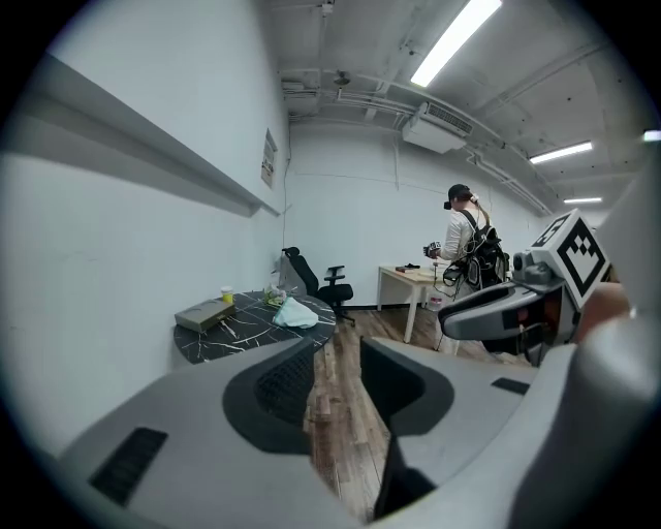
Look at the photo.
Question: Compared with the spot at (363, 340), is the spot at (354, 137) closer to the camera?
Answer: no

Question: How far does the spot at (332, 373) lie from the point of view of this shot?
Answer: 1.18 m

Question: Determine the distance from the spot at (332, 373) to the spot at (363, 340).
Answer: 1.39 m

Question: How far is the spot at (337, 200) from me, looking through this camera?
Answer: 2.22 m

